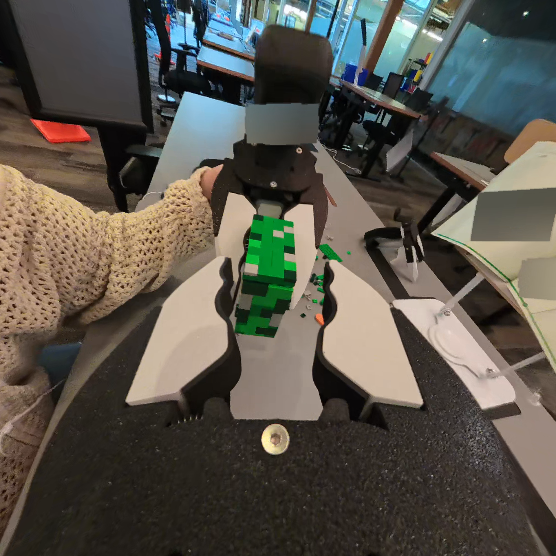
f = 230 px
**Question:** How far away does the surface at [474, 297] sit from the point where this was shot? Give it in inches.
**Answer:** Estimated at 77.3in.

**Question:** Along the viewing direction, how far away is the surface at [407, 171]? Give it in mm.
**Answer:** About 4100mm.

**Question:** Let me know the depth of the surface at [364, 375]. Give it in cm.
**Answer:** The camera is 6.6cm from the surface at [364, 375].

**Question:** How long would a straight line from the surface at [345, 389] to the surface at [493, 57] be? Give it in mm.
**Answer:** Around 5848mm, point to point.

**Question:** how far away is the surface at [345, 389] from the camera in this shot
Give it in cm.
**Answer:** Around 6.6cm.

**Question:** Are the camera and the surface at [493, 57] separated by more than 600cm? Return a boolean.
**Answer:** False

